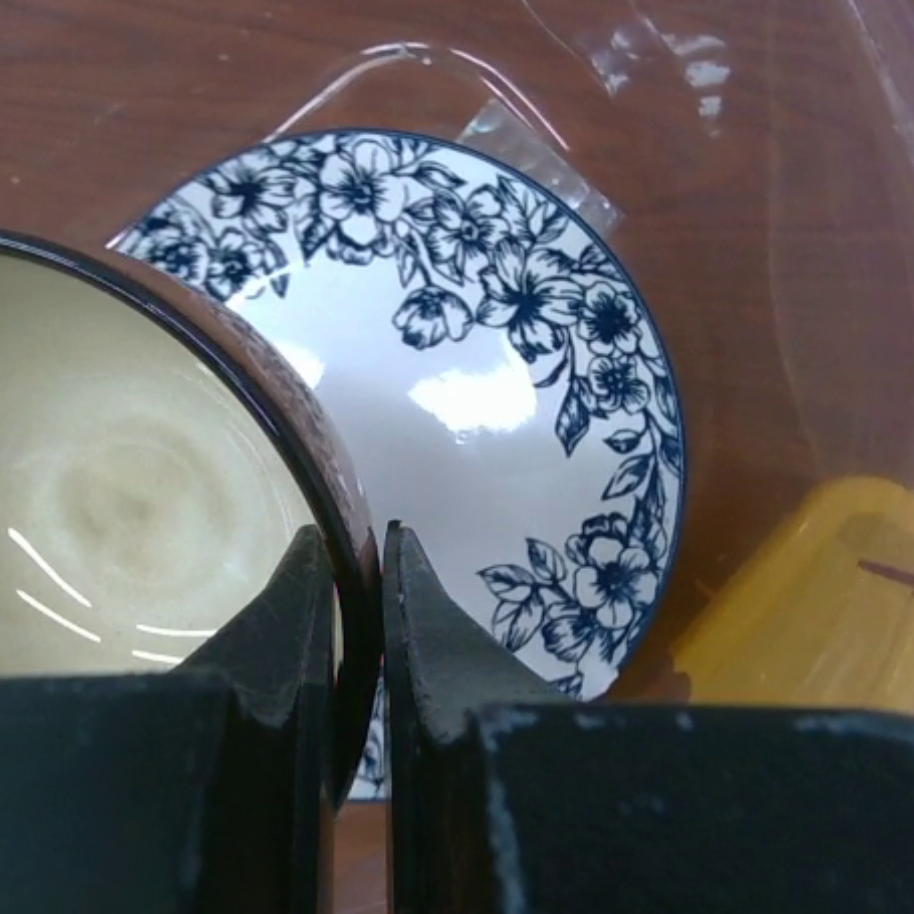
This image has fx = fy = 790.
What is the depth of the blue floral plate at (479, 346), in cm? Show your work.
Actual span ~ 18.3 cm
Edge pixels: (261, 145), (668, 565)
Apparent span = sqrt((668 - 261)**2 + (565 - 145)**2) = 585 px
Distance from the camera = focal length * actual span / apparent span = 790 * 18.3 / 585 = 24.7 cm
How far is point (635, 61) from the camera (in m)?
0.315
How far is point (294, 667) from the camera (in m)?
0.081
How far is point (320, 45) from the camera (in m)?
0.341
